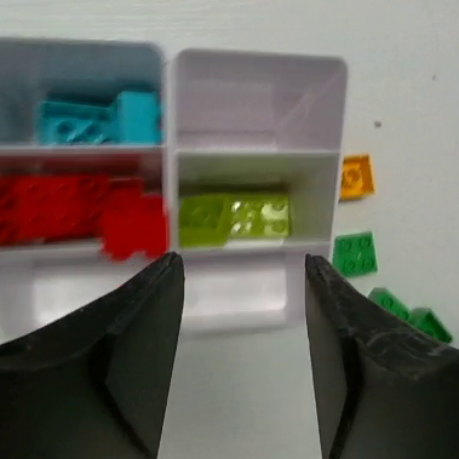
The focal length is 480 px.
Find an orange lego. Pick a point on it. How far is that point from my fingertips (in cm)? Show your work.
Where the fingertips would meet: at (242, 265), depth ≈ 14.9 cm
Orange lego: at (356, 170), depth ≈ 36.7 cm
Forward = object depth − fingertip depth = 36.7 − 14.9 = 21.8 cm
Right of the fingertips ≈ 8.0 cm
Down from the fingertips ≈ -4.9 cm
Straight-line distance = √(forward² + right² + down²) = √(21.8² + 8.0² + (-4.9)²) = 23.7 cm
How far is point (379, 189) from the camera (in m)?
0.39
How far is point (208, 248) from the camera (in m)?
0.27
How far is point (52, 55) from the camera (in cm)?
23.0
